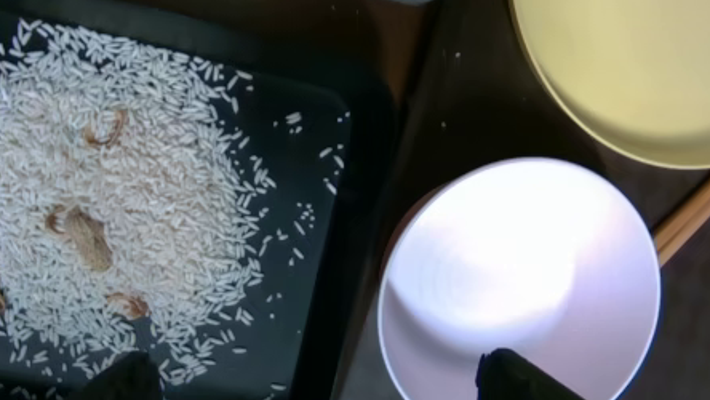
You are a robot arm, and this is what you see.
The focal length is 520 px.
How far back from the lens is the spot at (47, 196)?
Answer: It's roughly 21 centimeters from the lens.
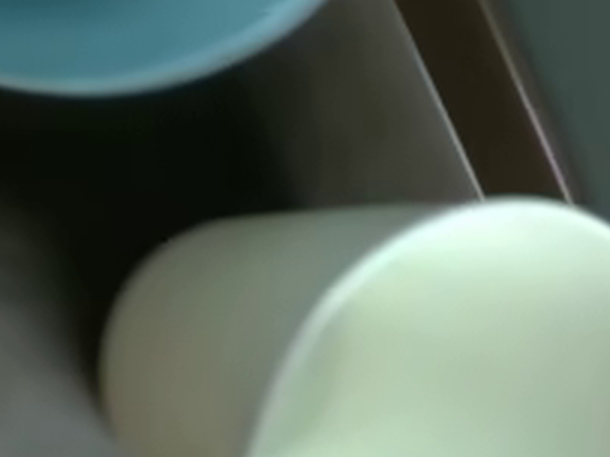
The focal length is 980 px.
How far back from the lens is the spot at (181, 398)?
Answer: It's roughly 14 centimeters from the lens.
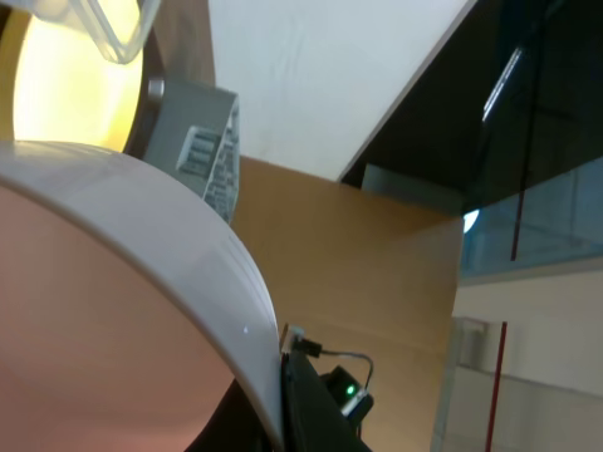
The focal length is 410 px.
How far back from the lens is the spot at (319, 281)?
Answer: It's roughly 115 centimeters from the lens.
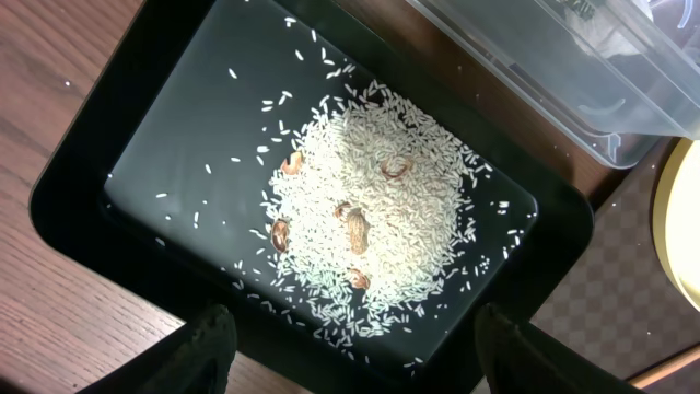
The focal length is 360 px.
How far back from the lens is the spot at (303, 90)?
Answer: It's roughly 22 centimeters from the lens.
